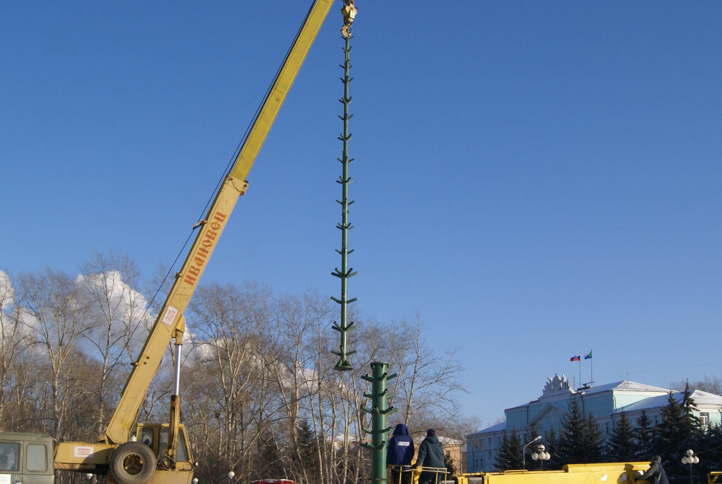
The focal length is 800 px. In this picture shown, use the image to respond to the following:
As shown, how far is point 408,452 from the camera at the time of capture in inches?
583

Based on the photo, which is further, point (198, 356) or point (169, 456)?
point (198, 356)

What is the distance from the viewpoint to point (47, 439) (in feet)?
54.4

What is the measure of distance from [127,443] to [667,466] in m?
42.5

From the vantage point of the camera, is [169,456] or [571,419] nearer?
[169,456]

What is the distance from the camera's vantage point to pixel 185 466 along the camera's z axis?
58.4 ft

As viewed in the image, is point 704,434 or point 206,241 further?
point 704,434

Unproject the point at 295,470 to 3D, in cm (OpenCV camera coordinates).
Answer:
(-412, 1443, 5011)

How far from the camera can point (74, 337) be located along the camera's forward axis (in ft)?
148

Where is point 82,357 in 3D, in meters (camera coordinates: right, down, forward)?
(-18.91, 7.87, 54.03)

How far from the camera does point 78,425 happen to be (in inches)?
1954

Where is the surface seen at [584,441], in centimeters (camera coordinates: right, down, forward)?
(1631, 1459, 5859)

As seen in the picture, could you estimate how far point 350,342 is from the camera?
1833 inches

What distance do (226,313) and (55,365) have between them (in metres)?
10.0

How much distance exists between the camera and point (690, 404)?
54.0 meters

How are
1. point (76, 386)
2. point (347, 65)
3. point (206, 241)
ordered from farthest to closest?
point (76, 386)
point (206, 241)
point (347, 65)

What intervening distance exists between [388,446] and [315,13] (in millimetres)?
11738

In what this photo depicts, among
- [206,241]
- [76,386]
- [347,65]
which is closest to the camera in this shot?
[347,65]

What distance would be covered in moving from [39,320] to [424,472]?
36.7 meters

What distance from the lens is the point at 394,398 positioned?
152 ft

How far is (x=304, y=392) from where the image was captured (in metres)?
47.4

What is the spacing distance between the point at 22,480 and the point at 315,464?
119 feet

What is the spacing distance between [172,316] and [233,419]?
2795 centimetres
